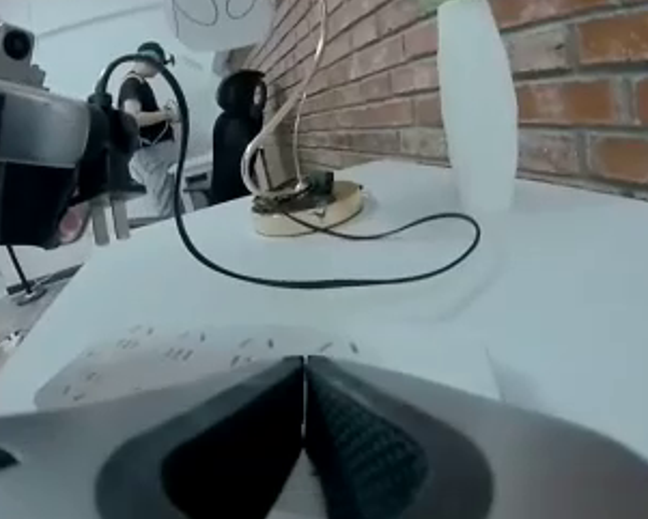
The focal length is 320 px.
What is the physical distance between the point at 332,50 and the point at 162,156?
1756mm

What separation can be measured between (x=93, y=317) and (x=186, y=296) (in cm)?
9.8

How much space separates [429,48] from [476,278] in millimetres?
419

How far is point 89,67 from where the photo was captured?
2015mm

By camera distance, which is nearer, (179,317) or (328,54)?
(179,317)

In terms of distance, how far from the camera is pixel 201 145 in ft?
8.361

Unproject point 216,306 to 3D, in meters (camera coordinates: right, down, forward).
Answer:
(-0.089, 0.041, 0.263)

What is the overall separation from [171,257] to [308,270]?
207 millimetres

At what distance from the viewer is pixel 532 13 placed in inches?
10.71

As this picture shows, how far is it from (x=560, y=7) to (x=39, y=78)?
0.475 meters

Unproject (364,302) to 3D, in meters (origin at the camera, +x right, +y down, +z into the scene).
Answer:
(0.029, 0.031, 0.232)

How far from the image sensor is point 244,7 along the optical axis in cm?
26.6

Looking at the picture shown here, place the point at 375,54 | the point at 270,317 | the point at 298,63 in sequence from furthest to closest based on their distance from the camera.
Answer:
1. the point at 298,63
2. the point at 375,54
3. the point at 270,317

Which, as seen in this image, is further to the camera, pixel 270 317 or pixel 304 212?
pixel 304 212

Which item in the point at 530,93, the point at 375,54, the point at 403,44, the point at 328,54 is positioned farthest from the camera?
the point at 328,54

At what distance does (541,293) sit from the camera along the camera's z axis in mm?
193

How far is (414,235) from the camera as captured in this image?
0.314 metres

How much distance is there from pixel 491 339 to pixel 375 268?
4.67 inches

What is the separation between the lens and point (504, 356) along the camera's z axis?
0.525ft

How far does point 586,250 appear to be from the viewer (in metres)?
0.218

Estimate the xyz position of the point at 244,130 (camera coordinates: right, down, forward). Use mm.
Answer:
(-306, -491, 1149)

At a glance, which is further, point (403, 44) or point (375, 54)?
point (375, 54)

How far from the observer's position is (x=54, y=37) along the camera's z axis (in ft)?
5.887
